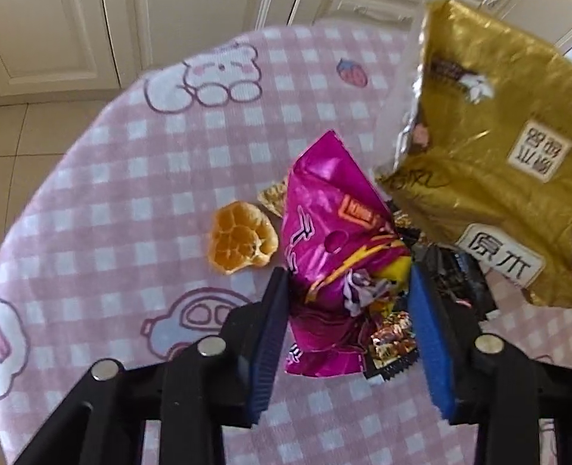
Q: The spot at pixel (422, 340) — depth? Round it.
A: 0.09 m
Q: Compute the norm of the vector from the spot at pixel (422, 340) to the spot at pixel (513, 208). Round it.
A: 0.07 m
Q: Which is further into the scene, the spot at pixel (273, 169) or the spot at pixel (429, 25)?
A: the spot at pixel (273, 169)
Q: Which sits closer to the camera, the spot at pixel (167, 157) or the spot at pixel (267, 298), in this frame?
A: the spot at pixel (267, 298)
Q: Estimate how far from the lens the spot at pixel (513, 208) is. Round it.
A: 0.12 m
Q: Guess how far the spot at pixel (410, 189) is from the lens. Round it.
A: 0.12 m
Q: Determine the distance from the spot at pixel (273, 169) to the spot at pixel (410, 189). Round it.
A: 0.11 m
Q: Distance between the spot at pixel (167, 157) and the spot at pixel (267, 298) please
Round it.
A: 0.13 m
